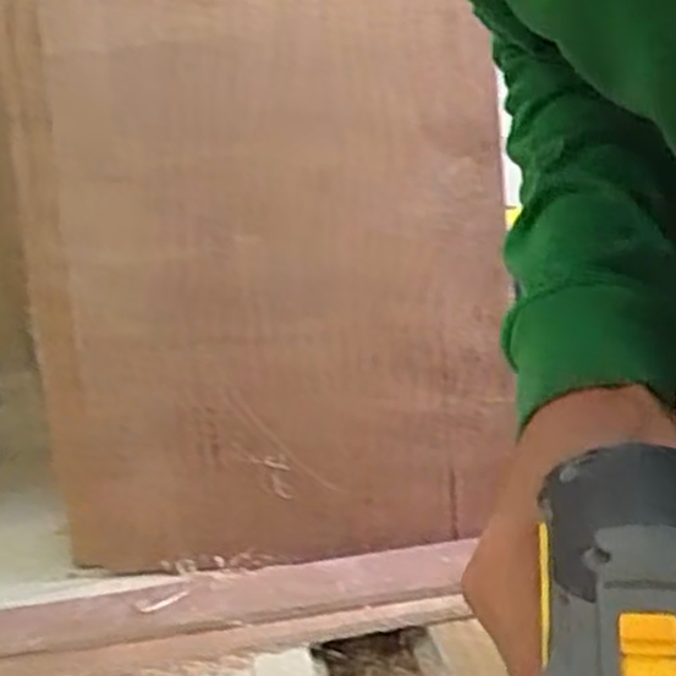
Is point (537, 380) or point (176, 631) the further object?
point (176, 631)

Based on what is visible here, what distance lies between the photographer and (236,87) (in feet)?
2.804

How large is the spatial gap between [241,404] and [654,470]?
656 mm

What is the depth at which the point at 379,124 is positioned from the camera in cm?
84.1

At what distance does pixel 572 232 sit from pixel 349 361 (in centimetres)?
51.7

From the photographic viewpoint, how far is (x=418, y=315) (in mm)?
869

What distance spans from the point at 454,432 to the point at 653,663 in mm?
650

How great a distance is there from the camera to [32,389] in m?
1.336

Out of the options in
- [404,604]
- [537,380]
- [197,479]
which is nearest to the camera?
[537,380]

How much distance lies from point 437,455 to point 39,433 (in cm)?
65.6

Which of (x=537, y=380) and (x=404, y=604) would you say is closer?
(x=537, y=380)

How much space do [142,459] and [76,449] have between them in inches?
2.54

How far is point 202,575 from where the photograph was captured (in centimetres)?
89.0

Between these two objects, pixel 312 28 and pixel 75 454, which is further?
pixel 75 454

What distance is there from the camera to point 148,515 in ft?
3.024

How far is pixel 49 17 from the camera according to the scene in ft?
2.806

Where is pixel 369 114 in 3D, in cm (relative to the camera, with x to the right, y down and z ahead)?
(2.8, -19.9, 84.2)

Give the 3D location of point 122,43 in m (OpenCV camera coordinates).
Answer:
(-0.196, -0.269, 0.871)

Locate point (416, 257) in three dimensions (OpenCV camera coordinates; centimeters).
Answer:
(7.1, -7.4, 86.3)

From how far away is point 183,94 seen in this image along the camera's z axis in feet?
2.824

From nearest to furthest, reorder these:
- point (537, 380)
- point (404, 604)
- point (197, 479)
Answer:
point (537, 380) → point (404, 604) → point (197, 479)

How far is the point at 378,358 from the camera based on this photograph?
87.7 cm

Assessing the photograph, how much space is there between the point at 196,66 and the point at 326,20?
126mm
